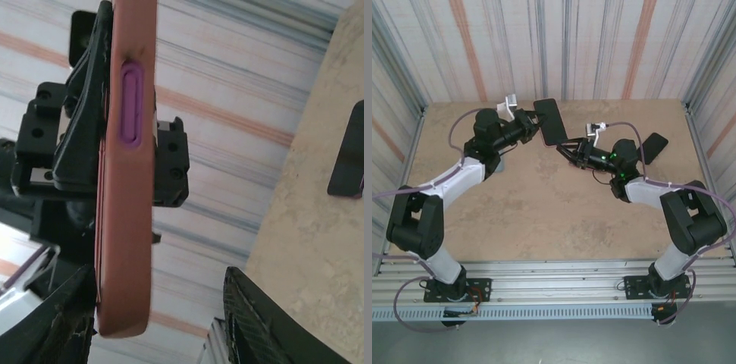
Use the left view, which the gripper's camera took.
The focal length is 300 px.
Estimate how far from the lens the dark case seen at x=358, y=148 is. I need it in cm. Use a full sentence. In camera coordinates, the dark case seen at x=358, y=148 has a depth of 42.8 cm.
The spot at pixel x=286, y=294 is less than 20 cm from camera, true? no
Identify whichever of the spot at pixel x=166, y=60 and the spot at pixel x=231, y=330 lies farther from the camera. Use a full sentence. Of the spot at pixel x=166, y=60 and the spot at pixel x=231, y=330, the one sitting further away is the spot at pixel x=166, y=60.
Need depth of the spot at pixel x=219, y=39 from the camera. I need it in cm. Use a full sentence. The camera is separated from the spot at pixel x=219, y=39 by 68.9 cm.
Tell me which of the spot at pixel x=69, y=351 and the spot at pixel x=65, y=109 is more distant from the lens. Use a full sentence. Comparing how far the spot at pixel x=69, y=351 and the spot at pixel x=65, y=109 are from the camera, the farther is the spot at pixel x=65, y=109.
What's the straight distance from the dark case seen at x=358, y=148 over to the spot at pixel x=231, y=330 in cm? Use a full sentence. The direct distance between the dark case seen at x=358, y=148 and the spot at pixel x=231, y=330 works out to 42.0 cm.
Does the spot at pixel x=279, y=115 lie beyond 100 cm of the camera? no
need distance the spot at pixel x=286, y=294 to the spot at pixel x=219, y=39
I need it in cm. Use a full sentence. The spot at pixel x=219, y=39 lies at a distance from the spot at pixel x=286, y=294 of about 54.9 cm.
